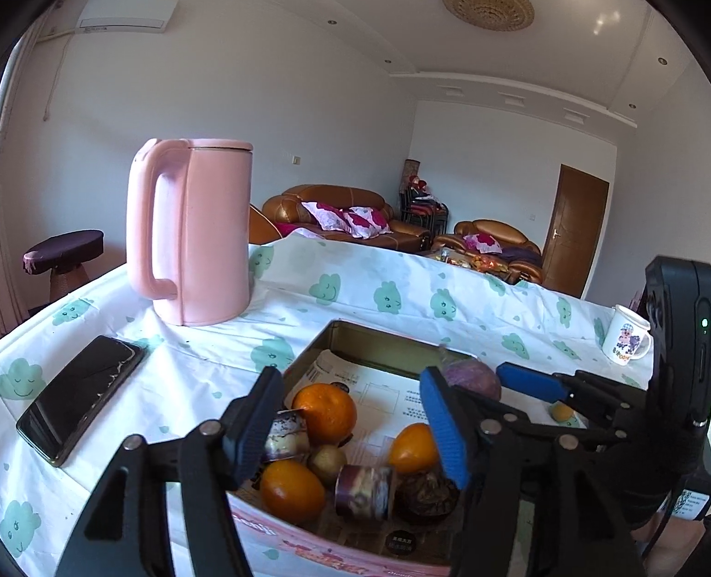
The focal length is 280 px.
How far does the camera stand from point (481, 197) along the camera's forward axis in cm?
401.2

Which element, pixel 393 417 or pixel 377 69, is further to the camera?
pixel 377 69

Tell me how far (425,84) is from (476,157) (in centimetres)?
144.0

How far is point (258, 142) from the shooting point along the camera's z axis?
231.1cm

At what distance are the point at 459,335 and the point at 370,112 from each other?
394.3cm

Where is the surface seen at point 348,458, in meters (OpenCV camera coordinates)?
(-0.004, 0.119, 0.172)

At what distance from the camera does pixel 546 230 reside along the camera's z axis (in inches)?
138.88

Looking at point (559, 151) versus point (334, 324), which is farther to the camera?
point (559, 151)

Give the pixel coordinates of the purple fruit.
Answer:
(469, 382)

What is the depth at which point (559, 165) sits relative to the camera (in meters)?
3.17

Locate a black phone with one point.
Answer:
(82, 396)

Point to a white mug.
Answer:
[627,340]

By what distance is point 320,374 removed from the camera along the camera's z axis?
0.25m

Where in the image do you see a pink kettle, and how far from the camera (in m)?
[197,230], 0.263 m

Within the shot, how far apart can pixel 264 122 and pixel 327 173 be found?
1.08m

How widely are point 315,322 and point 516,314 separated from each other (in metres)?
0.35

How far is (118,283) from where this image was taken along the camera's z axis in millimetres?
283

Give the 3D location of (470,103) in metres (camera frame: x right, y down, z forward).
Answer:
(1.927, -3.112, 3.678)

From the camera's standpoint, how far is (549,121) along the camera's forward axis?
3059 mm

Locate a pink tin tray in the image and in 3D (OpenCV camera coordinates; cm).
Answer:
(381, 343), at (2.6, 5.3, 27.1)

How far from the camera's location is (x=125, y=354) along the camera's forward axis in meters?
0.20

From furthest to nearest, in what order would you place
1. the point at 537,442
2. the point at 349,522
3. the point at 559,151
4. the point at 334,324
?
1. the point at 559,151
2. the point at 334,324
3. the point at 349,522
4. the point at 537,442
